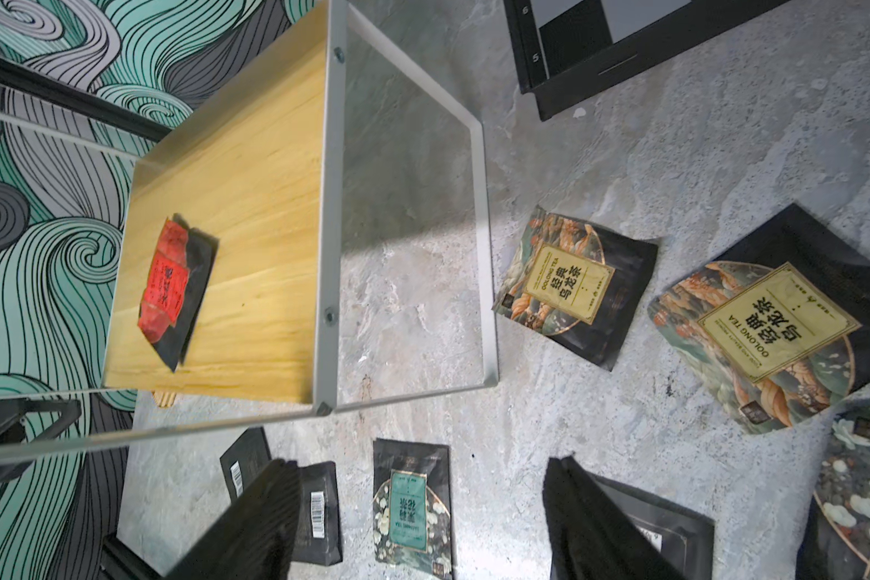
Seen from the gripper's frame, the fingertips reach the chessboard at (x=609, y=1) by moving 11.7 cm right, 12.0 cm up and 20.9 cm forward.
